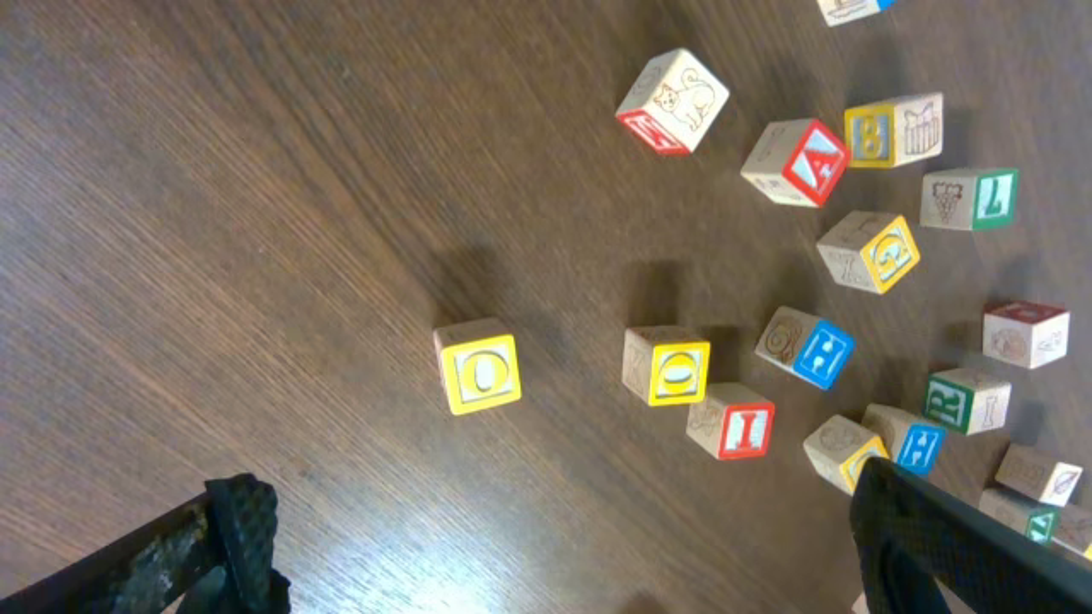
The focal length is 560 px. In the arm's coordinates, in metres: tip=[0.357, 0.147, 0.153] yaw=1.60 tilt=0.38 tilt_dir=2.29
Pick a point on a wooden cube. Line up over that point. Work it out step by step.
Wooden cube: at (676, 96)
Going straight down, the gripper lands at: (435, 306)
Gap right in the picture ~ 0.097 m
Gap up in the picture ~ 0.091 m
Picture right, in the arm's axes = (cos(yaw), sin(yaw)) = (cos(1.60), sin(1.60)) = (-0.029, 1.000)
Picture up, in the arm's axes = (-sin(yaw), cos(yaw)) = (-1.000, -0.029)
Move = gap right * picture right + gap up * picture up = 0.097 * (-0.029, 1.000) + 0.091 * (-1.000, -0.029) = (-0.094, 0.094) m
Goal = tip + move = (0.357, 0.147) + (-0.094, 0.094) = (0.263, 0.241) m
Distance to move = sqrt((-0.094)**2 + 0.094**2) = 0.133 m
Lined up already (within 0.02 m)? 0.133 >= 0.02, so no
